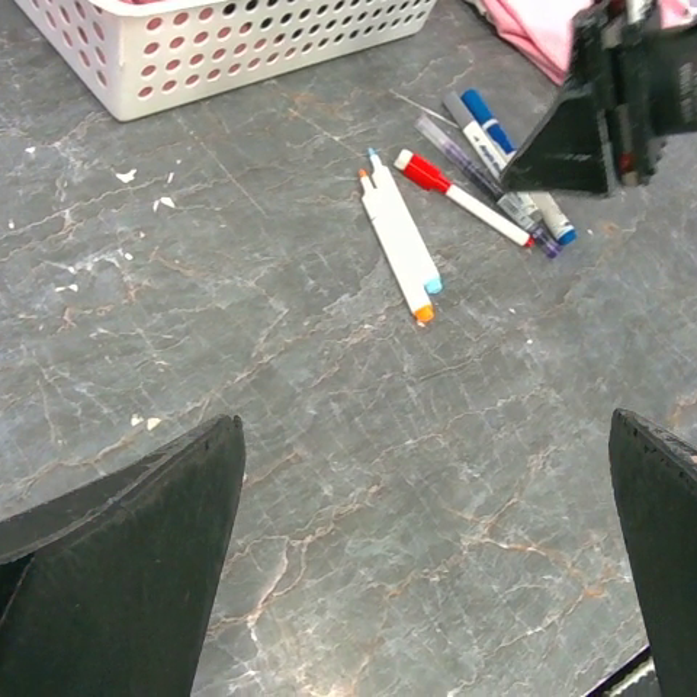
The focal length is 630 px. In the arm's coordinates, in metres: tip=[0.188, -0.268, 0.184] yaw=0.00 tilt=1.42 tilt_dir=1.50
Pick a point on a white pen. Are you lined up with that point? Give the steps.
White pen: at (404, 269)
Spot straight below the gripper: (264, 565)
Error right in the picture ≈ 0.060 m
Error up in the picture ≈ 0.179 m
Picture right, in the arm's axes = (cos(yaw), sin(yaw)) = (cos(0.00), sin(0.00)) = (1.000, 0.000)
Picture up, in the arm's axes = (-sin(yaw), cos(yaw)) = (0.000, 1.000)
Move = error right × picture right + error up × picture up = 0.060 × (1.000, 0.000) + 0.179 × (0.000, 1.000) = (0.060, 0.179) m
Goal = tip + move = (0.188, -0.268) + (0.060, 0.179) = (0.248, -0.089) m
Length of the move = √(0.060² + 0.179²) = 0.189 m
Lined up (within 0.02 m)? 0.189 ≥ 0.02, so no
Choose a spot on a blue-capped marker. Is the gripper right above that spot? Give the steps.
Blue-capped marker: at (558, 224)
Spot straight below the gripper: (264, 565)
Error right in the picture ≈ 0.178 m
Error up in the picture ≈ 0.254 m
Picture right, in the arm's axes = (cos(yaw), sin(yaw)) = (cos(0.00), sin(0.00)) = (1.000, 0.000)
Picture up, in the arm's axes = (-sin(yaw), cos(yaw)) = (0.000, 1.000)
Move = error right × picture right + error up × picture up = 0.178 × (1.000, 0.000) + 0.254 × (0.000, 1.000) = (0.178, 0.254) m
Goal = tip + move = (0.188, -0.268) + (0.178, 0.254) = (0.366, -0.014) m
Length of the move = √(0.178² + 0.254²) = 0.310 m
Lined up (within 0.02 m)? 0.310 ≥ 0.02, so no
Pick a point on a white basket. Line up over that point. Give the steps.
White basket: at (160, 54)
Spot straight below the gripper: (264, 565)
Error right in the picture ≈ -0.098 m
Error up in the picture ≈ 0.238 m
Picture right, in the arm's axes = (cos(yaw), sin(yaw)) = (cos(0.00), sin(0.00)) = (1.000, 0.000)
Picture up, in the arm's axes = (-sin(yaw), cos(yaw)) = (0.000, 1.000)
Move = error right × picture right + error up × picture up = -0.098 × (1.000, 0.000) + 0.238 × (0.000, 1.000) = (-0.098, 0.238) m
Goal = tip + move = (0.188, -0.268) + (-0.098, 0.238) = (0.090, -0.030) m
Length of the move = √((-0.098)² + 0.238²) = 0.257 m
Lined up already (within 0.02 m)? 0.257 ≥ 0.02, so no
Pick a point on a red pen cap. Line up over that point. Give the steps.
Red pen cap: at (413, 166)
Spot straight below the gripper: (264, 565)
Error right in the picture ≈ 0.062 m
Error up in the picture ≈ 0.263 m
Picture right, in the arm's axes = (cos(yaw), sin(yaw)) = (cos(0.00), sin(0.00)) = (1.000, 0.000)
Picture up, in the arm's axes = (-sin(yaw), cos(yaw)) = (0.000, 1.000)
Move = error right × picture right + error up × picture up = 0.062 × (1.000, 0.000) + 0.263 × (0.000, 1.000) = (0.062, 0.263) m
Goal = tip + move = (0.188, -0.268) + (0.062, 0.263) = (0.250, -0.005) m
Length of the move = √(0.062² + 0.263²) = 0.270 m
Lined up already (within 0.02 m)? 0.270 ≥ 0.02, so no
